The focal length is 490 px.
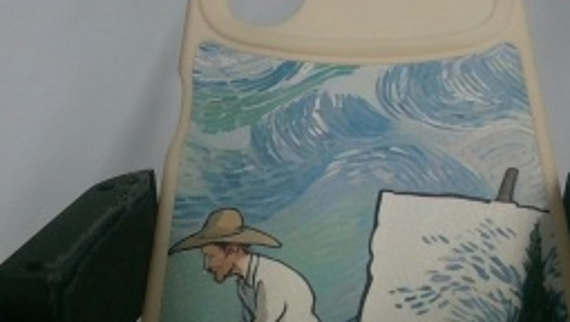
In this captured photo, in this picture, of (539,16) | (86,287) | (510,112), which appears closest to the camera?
(86,287)

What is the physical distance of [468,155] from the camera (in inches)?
3.40

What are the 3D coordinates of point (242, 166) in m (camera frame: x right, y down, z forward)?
(-0.007, 0.001, 0.088)

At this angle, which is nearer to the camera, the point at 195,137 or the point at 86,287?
the point at 86,287

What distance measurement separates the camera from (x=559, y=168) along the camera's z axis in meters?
0.219

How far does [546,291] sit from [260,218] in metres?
0.049

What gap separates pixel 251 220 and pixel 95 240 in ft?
0.081

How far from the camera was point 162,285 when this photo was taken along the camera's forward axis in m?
0.080

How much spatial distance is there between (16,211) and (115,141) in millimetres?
47

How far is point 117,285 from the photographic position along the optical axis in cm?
7.5

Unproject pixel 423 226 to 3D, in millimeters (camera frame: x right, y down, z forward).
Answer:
(24, 11, 81)

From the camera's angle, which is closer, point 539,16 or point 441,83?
point 441,83

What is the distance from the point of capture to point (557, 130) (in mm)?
228

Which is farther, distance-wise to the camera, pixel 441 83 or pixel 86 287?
pixel 441 83

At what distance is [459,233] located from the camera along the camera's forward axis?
0.080 m

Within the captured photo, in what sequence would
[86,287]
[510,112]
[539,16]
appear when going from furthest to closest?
[539,16] → [510,112] → [86,287]

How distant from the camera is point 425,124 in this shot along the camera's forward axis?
0.292 ft

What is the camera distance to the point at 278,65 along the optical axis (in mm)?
96

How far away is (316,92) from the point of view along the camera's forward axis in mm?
92

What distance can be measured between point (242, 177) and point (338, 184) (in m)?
0.017

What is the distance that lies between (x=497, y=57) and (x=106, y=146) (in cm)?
17.2

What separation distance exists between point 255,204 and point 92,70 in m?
0.179

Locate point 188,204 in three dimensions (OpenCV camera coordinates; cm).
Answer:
(-1.7, 0.8, 8.6)
